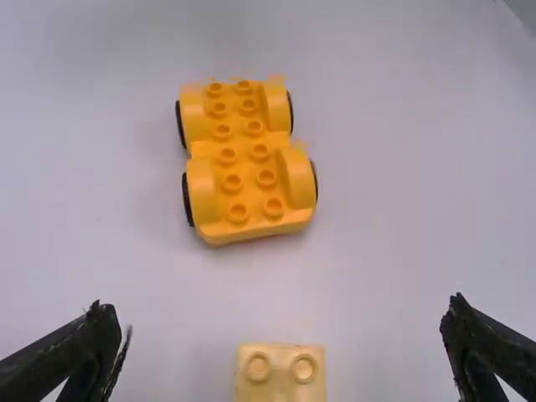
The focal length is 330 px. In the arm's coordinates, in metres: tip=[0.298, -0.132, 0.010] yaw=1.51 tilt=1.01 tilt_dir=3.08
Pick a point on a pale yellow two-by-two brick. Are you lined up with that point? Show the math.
Pale yellow two-by-two brick: at (280, 374)
Spot straight below the gripper: (277, 339)
Offset right in the picture ≈ 0.002 m
Offset up in the picture ≈ -0.012 m
Picture right, in the arm's axes = (cos(yaw), sin(yaw)) = (cos(1.51), sin(1.51)) = (0.061, 0.998)
Picture up, in the arm's axes = (-sin(yaw), cos(yaw)) = (-0.998, 0.061)
Move = offset right × picture right + offset up × picture up = 0.002 × (0.061, 0.998) + (-0.012) × (-0.998, 0.061) = (0.012, 0.001) m
New position = tip + move = (0.298, -0.132) + (0.012, 0.001) = (0.310, -0.131) m
Distance to move = √(0.012² + 0.001²) = 0.012 m
Lined up (within 0.02 m)? 0.012 < 0.02, so yes
